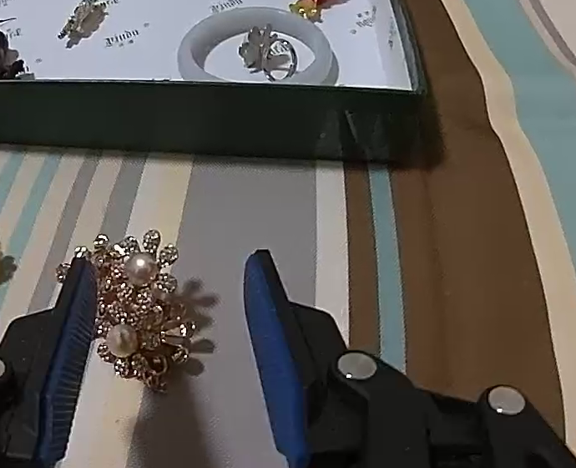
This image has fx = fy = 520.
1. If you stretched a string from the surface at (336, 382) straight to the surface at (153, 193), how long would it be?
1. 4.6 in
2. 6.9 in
1
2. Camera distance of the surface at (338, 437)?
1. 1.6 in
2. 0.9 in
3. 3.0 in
3
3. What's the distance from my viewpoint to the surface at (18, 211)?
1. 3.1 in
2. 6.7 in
2
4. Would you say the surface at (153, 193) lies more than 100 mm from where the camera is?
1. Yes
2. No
1
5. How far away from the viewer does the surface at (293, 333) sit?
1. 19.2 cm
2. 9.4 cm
2
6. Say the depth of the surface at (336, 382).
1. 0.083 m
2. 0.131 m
1
